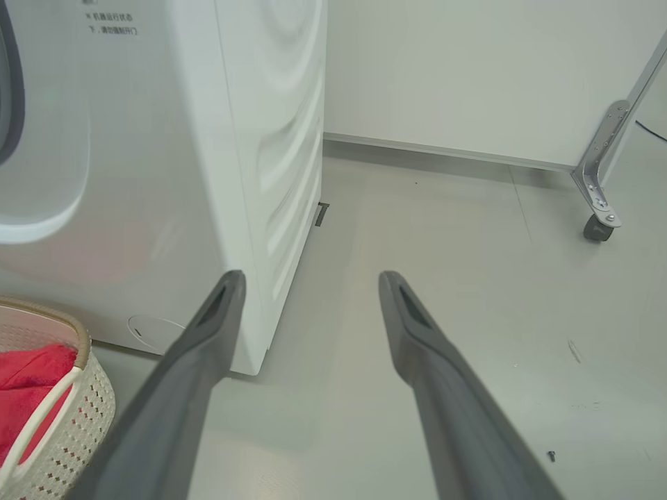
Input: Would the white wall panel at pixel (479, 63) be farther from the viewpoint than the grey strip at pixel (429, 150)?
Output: nope
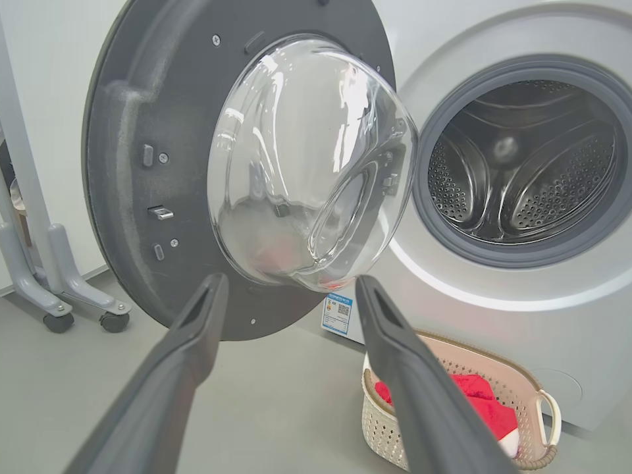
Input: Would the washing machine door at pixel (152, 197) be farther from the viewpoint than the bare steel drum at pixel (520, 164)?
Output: nope
